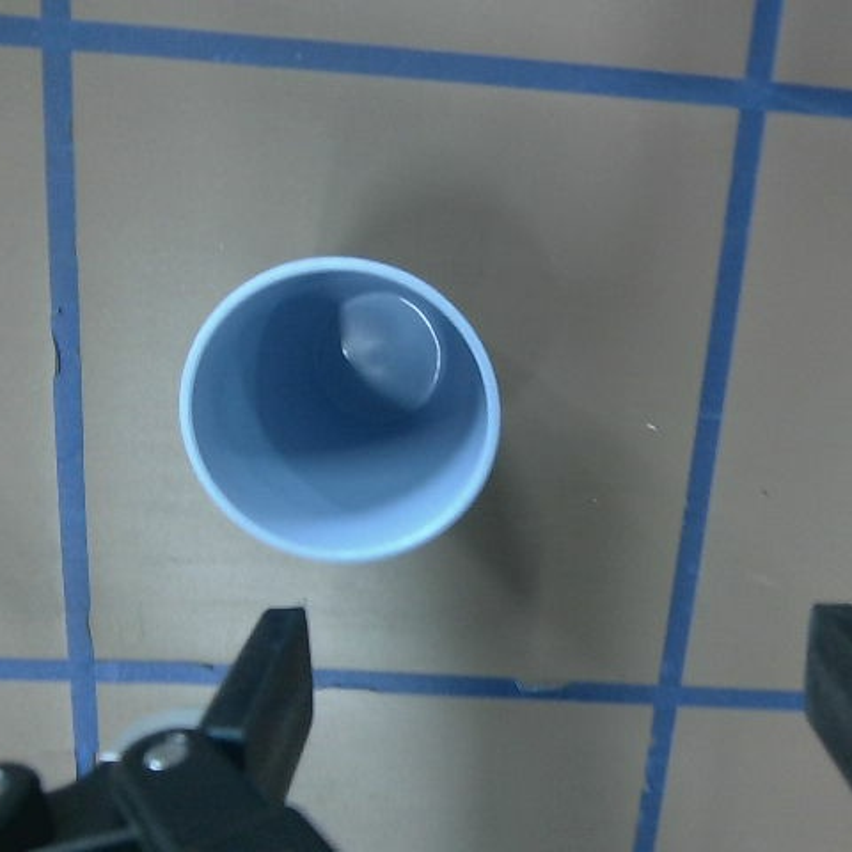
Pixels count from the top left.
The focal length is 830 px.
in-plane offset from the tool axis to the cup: Left: 7 centimetres, up: 2 centimetres.
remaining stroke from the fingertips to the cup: 15 centimetres.
